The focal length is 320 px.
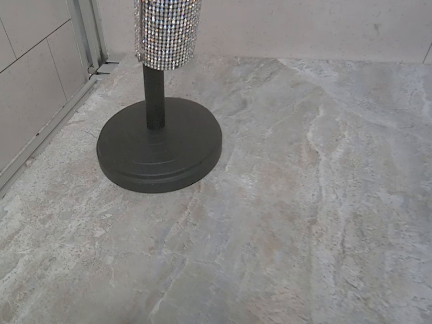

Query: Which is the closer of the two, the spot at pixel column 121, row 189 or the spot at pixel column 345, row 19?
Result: The spot at pixel column 121, row 189.
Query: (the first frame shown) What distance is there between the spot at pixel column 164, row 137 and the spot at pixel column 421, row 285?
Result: About 18.5 centimetres.
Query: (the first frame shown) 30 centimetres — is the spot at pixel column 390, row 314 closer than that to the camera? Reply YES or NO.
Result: YES.
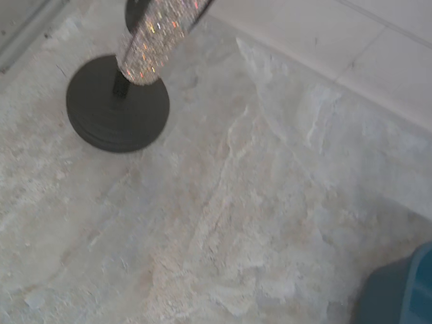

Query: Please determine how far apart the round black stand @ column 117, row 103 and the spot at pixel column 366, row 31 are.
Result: About 30.1 centimetres.
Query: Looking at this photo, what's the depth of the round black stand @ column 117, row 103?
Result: About 31.9 centimetres.
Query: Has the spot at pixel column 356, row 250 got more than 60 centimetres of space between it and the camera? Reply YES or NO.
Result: NO.
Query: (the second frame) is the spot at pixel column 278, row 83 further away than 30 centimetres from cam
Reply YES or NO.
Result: YES.
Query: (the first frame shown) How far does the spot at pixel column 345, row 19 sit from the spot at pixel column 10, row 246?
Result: About 39.3 centimetres.
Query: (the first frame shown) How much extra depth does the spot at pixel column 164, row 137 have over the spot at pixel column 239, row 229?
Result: About 4.3 centimetres.
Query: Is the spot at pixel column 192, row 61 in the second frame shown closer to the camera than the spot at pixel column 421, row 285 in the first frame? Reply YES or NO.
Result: NO.
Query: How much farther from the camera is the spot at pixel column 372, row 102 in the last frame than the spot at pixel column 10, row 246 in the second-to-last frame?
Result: 28.7 centimetres.
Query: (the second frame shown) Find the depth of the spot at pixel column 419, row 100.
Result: About 47.7 centimetres.
